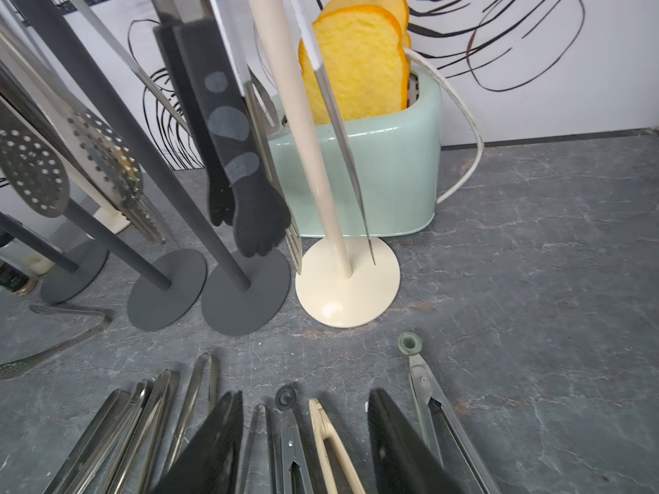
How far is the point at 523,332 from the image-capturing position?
0.985 feet

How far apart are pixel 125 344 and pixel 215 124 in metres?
0.400

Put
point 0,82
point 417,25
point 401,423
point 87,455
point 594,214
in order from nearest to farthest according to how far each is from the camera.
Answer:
point 401,423
point 0,82
point 87,455
point 594,214
point 417,25

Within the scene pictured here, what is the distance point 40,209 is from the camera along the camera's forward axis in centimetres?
17.2

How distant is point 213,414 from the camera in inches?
3.03

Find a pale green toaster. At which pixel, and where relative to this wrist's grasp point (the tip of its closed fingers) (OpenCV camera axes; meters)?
[388,171], offset (0.070, -0.127, 0.210)

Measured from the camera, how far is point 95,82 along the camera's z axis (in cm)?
18.2

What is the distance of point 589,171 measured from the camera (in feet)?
1.308

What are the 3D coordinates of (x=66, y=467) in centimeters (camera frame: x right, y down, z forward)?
(-29.9, 23.4, 28.7)

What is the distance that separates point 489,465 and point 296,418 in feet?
0.566

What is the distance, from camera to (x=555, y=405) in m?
0.262

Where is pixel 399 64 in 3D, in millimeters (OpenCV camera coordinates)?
(65, -162, 270)

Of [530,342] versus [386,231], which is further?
[386,231]

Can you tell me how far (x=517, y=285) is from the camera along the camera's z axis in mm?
329

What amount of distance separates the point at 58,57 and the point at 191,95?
11.3 centimetres

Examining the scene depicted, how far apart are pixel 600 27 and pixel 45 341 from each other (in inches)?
35.21

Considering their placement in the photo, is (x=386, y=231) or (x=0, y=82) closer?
(x=0, y=82)

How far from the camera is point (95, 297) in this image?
452 mm
